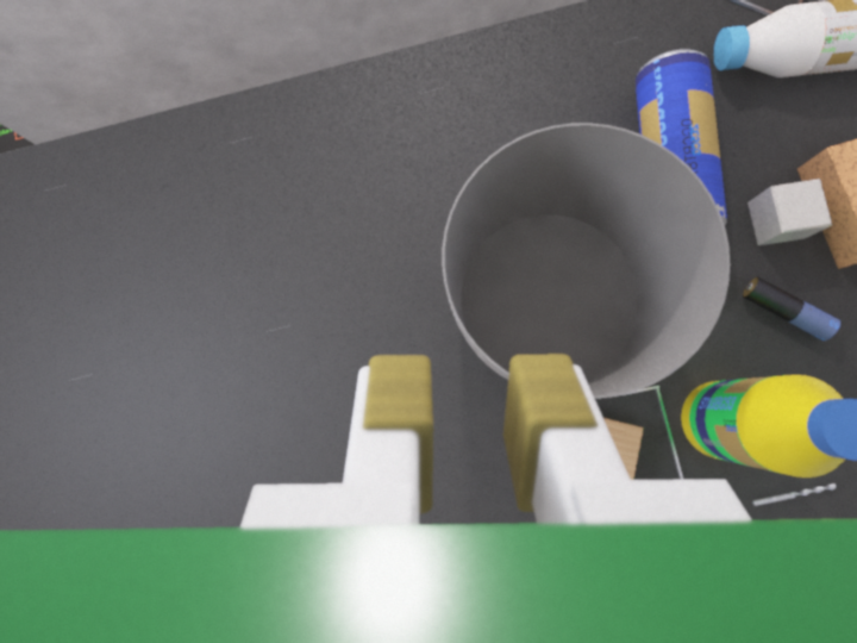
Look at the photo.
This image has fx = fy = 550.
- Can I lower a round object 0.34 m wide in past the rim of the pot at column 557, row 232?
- no
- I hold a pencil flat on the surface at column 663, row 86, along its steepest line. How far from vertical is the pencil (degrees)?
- approximately 54°
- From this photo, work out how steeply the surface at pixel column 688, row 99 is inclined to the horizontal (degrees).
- approximately 1°
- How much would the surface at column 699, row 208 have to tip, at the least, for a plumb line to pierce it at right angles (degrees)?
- approximately 89°
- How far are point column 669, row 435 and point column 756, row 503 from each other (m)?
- approximately 0.08 m
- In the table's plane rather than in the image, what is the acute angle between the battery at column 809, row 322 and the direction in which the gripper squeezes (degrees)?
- approximately 32°
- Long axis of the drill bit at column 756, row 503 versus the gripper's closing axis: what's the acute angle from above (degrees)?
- approximately 12°
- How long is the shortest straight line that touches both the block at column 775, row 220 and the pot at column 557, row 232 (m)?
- approximately 0.10 m
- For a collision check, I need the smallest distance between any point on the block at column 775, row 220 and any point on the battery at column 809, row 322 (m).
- approximately 0.03 m
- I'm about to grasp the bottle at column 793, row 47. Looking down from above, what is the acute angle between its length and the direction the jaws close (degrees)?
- approximately 4°
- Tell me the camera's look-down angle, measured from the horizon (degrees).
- approximately 81°
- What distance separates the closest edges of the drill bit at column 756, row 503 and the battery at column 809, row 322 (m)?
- approximately 0.10 m
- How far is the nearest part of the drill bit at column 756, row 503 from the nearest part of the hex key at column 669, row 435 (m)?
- approximately 0.05 m
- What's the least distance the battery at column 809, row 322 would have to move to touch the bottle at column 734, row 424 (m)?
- approximately 0.06 m
